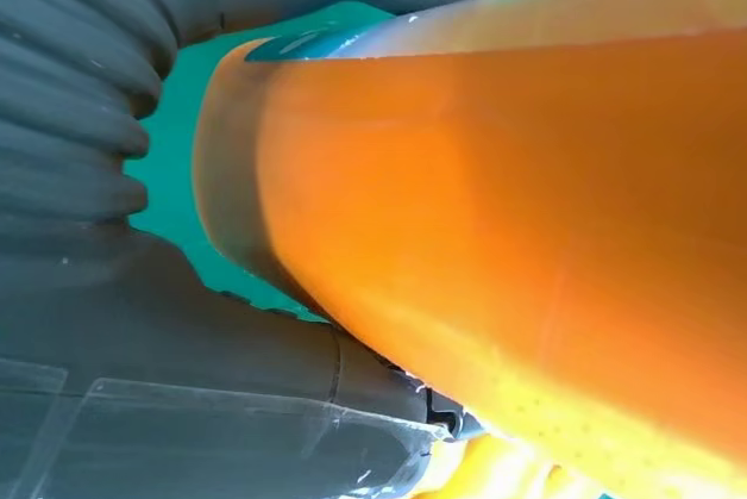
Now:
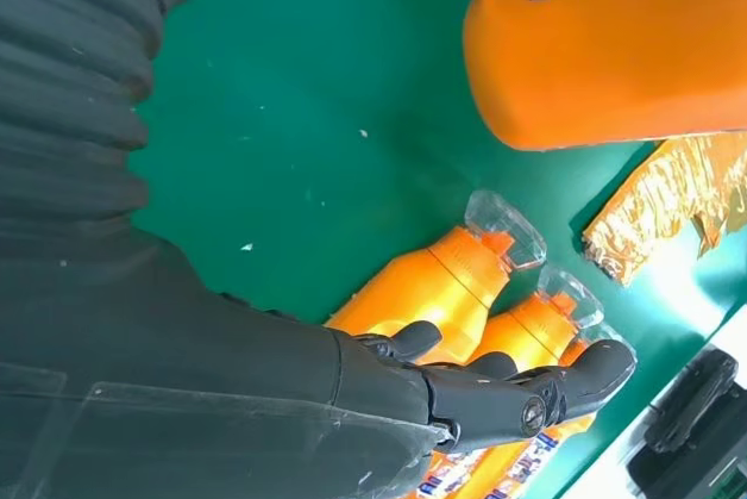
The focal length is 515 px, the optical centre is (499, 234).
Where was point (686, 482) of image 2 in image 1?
out of view
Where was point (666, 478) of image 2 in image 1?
out of view
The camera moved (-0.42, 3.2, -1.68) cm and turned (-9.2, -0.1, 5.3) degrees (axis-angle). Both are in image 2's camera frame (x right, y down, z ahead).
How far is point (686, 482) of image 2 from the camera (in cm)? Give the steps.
Match in image 1: out of view, so can't triangulate
Depth by eye ≈ 85.9 cm
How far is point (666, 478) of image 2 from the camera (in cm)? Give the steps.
Match in image 1: out of view, so can't triangulate
Depth by eye ≈ 86.8 cm
